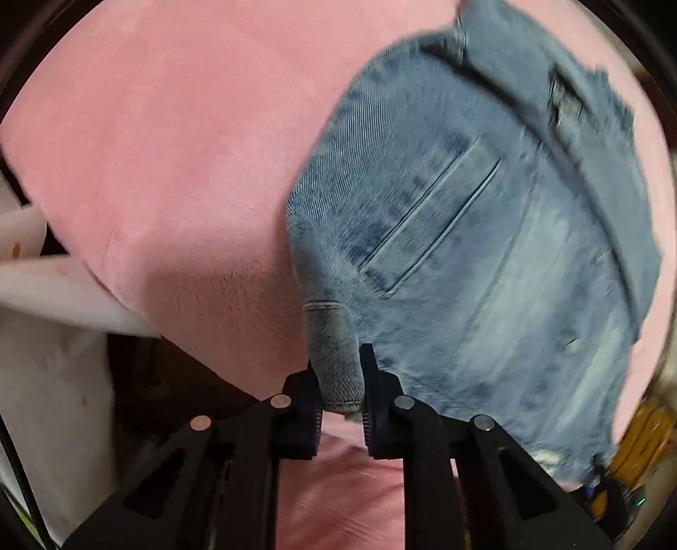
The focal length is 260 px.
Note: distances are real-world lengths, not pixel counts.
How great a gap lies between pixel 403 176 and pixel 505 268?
0.090m

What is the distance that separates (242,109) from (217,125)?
1.6cm

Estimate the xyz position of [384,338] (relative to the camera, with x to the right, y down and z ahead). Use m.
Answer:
(0.026, 0.028, 0.140)

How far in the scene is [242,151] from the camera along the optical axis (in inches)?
4.69

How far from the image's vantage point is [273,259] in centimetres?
12.8

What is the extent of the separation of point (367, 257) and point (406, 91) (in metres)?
0.105

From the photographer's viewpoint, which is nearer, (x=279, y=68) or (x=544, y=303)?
(x=279, y=68)

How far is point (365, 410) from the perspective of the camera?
7.7cm

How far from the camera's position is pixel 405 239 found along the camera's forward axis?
0.134 metres

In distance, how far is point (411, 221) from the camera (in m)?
0.134

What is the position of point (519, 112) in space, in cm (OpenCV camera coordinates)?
(14.1, -13.5, 13.2)

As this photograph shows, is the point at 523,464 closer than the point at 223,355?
Yes

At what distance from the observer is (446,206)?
13.5cm

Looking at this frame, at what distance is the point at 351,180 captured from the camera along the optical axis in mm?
126

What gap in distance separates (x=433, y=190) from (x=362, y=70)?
85mm

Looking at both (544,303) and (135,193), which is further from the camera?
(544,303)

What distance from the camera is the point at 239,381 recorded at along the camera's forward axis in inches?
5.29
